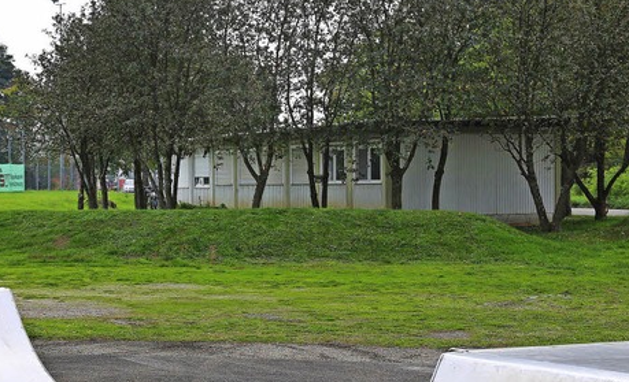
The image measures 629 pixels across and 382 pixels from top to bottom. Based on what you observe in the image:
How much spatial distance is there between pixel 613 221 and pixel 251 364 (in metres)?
25.7

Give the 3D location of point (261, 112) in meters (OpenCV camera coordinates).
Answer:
(-1.74, -2.55, 36.72)

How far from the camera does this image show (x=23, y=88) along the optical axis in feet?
157

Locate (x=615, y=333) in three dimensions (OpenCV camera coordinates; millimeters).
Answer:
(3758, 1776, 14022)

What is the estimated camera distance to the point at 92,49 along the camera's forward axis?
4007 cm

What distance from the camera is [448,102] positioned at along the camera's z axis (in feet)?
115

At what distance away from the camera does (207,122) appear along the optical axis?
3714 cm

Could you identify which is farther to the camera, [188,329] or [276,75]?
[276,75]

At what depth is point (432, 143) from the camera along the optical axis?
35.5 m

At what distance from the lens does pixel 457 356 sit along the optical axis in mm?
5333

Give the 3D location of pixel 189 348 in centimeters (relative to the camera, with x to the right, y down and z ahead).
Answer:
(-139, 176, 1256)

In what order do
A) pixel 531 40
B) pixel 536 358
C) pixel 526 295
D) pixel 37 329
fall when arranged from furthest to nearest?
pixel 531 40 → pixel 526 295 → pixel 37 329 → pixel 536 358

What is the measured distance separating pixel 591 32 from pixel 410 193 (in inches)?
366

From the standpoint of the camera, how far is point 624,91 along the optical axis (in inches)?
1281

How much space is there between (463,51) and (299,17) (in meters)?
5.84

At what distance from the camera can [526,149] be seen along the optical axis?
34507 mm

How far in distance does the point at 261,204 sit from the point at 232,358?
107ft

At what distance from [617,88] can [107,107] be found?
54.7 ft

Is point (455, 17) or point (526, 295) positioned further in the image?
point (455, 17)

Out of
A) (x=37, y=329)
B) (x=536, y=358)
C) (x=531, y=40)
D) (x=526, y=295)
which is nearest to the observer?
(x=536, y=358)

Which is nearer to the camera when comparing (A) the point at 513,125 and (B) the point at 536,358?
(B) the point at 536,358

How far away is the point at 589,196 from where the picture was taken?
37.5 metres

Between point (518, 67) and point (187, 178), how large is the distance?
22.2 meters
